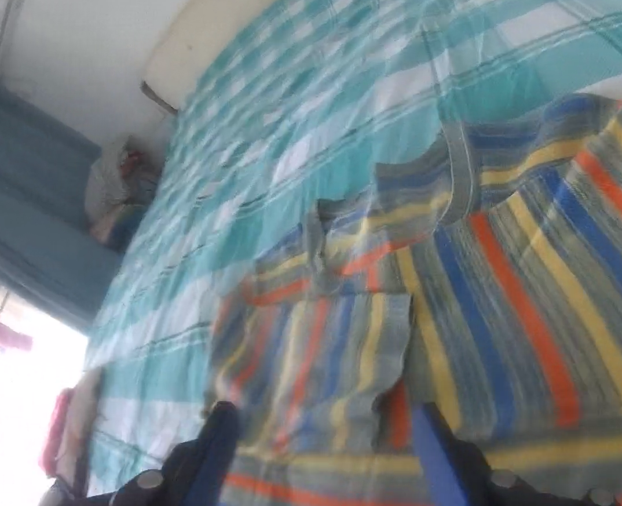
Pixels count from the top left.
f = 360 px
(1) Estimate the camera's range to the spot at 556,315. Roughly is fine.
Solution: About 0.13 m
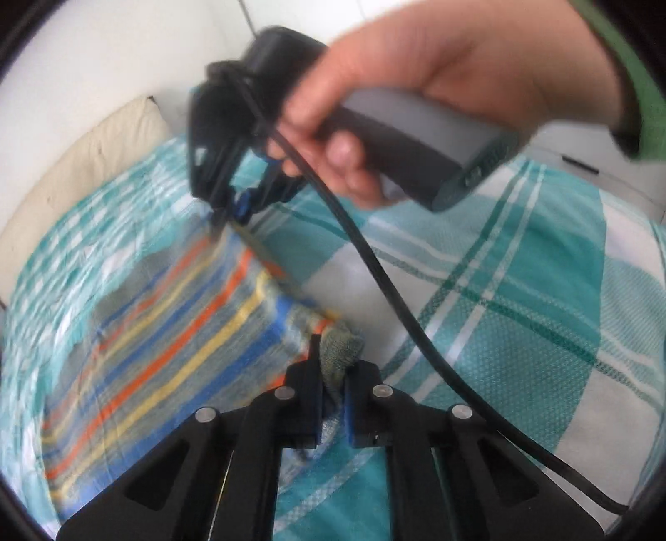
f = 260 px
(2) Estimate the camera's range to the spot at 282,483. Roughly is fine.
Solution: About 0.08 m
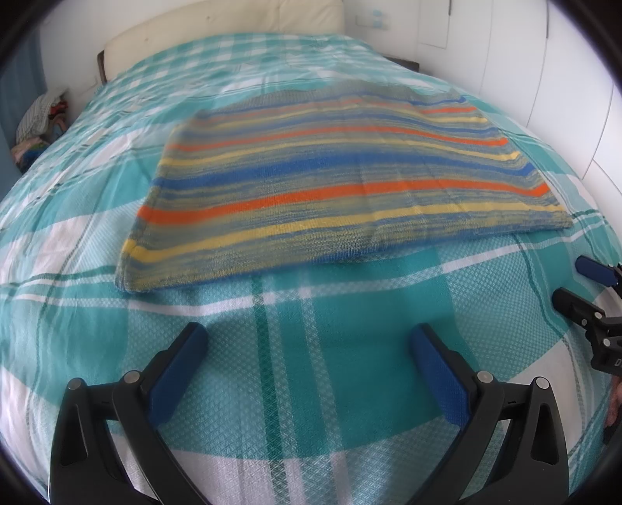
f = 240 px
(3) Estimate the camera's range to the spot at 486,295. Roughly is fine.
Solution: About 0.10 m
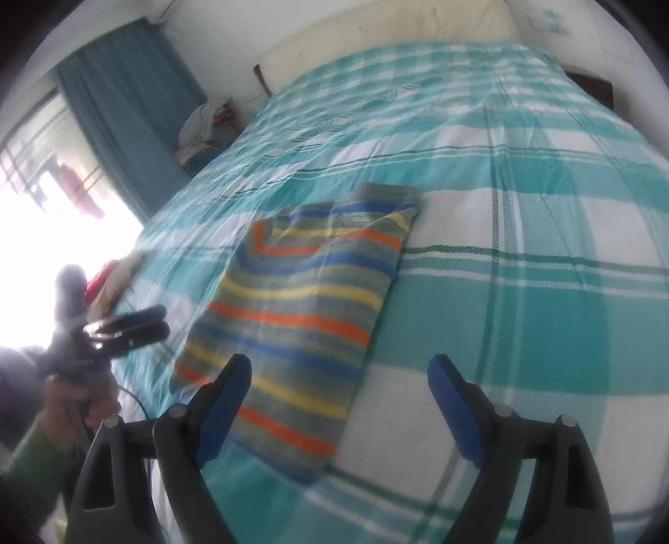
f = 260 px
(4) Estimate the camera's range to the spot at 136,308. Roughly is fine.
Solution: About 0.39 m
